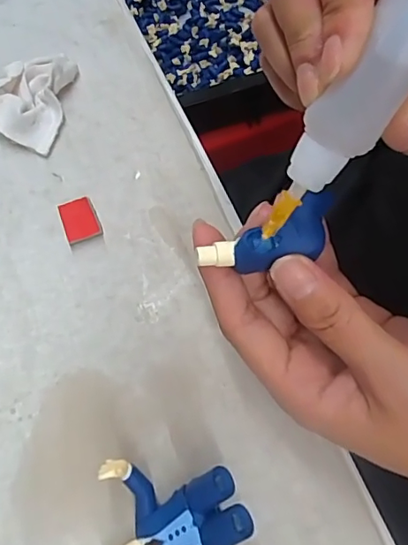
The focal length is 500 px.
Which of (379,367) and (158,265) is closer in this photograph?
(379,367)

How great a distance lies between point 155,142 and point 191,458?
158mm

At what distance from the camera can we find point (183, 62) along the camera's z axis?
58.5 centimetres

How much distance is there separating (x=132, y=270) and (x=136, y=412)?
64 mm

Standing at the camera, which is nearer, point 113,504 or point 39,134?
point 113,504

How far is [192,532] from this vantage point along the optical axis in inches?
8.11

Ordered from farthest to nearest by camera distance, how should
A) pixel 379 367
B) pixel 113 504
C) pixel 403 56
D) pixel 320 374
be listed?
pixel 113 504 > pixel 320 374 > pixel 379 367 > pixel 403 56

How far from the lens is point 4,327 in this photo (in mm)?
243

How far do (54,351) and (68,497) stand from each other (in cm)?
5.8

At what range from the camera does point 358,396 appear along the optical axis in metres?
0.192

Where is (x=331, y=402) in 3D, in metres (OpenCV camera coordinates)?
(0.043, 0.042, 0.194)

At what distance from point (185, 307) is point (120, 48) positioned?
174 mm

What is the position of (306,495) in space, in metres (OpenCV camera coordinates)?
(0.039, 0.084, 0.226)

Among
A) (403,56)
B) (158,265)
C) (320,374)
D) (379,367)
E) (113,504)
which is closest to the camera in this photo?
(403,56)

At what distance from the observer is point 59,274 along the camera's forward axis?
0.252 m

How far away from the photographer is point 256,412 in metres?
0.235

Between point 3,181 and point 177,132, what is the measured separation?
0.103 m

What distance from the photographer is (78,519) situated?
0.222 metres

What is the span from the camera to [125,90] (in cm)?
28.9

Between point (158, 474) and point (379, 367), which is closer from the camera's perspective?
point (379, 367)

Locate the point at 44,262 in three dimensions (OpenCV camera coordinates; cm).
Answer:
(-8.2, -0.5, 25.3)

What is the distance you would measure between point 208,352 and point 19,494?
0.319 feet

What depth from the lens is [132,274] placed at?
9.99 inches
